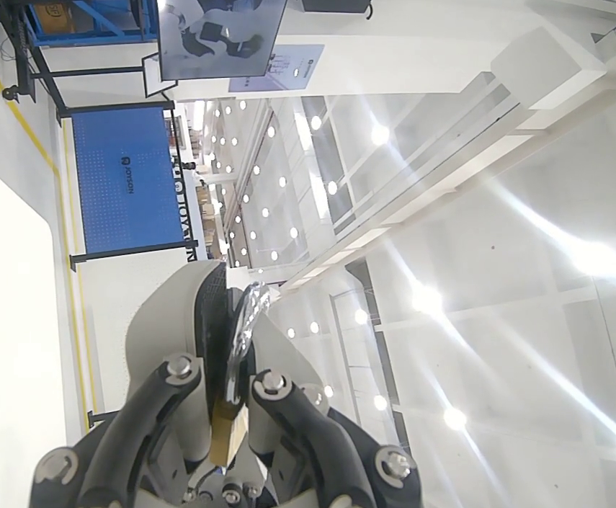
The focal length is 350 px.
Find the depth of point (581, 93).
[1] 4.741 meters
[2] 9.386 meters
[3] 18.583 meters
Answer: [1] 4.741 meters
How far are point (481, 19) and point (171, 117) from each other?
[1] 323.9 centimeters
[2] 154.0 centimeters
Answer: [1] 323.9 centimeters
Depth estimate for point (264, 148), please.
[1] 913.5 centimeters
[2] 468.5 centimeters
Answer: [1] 913.5 centimeters
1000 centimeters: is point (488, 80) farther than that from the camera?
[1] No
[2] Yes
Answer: [1] No
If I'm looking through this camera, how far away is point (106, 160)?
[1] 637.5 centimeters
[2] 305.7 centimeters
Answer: [2] 305.7 centimeters
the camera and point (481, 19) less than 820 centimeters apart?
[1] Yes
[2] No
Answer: [1] Yes
